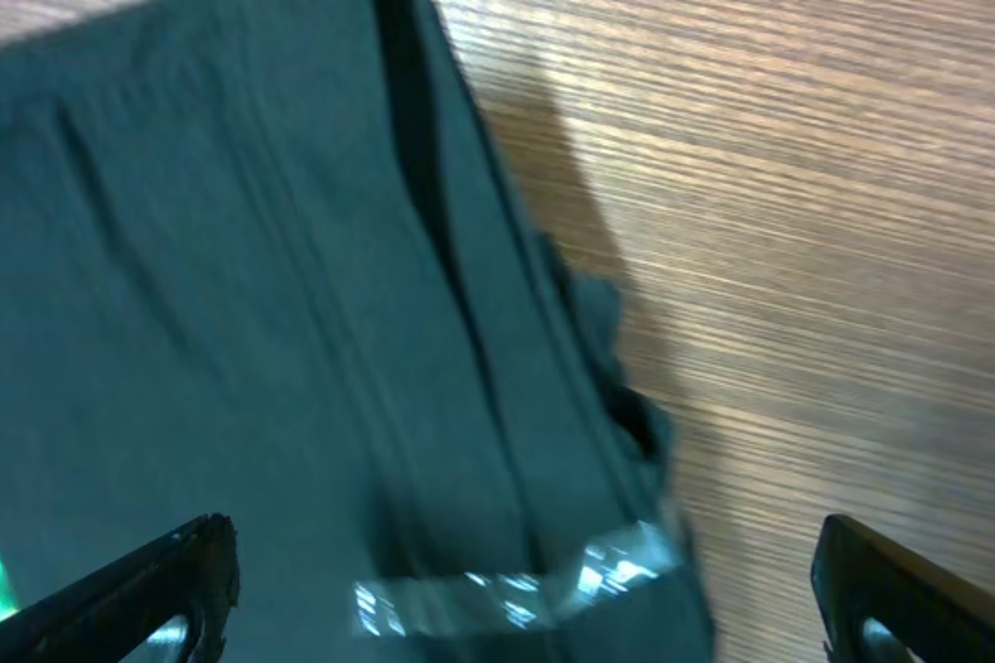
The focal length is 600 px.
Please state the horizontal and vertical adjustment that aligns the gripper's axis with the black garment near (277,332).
left: 5.1 cm, then up: 1.8 cm
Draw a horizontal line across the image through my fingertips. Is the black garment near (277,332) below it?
no
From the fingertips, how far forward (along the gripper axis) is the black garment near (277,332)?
4.0 cm
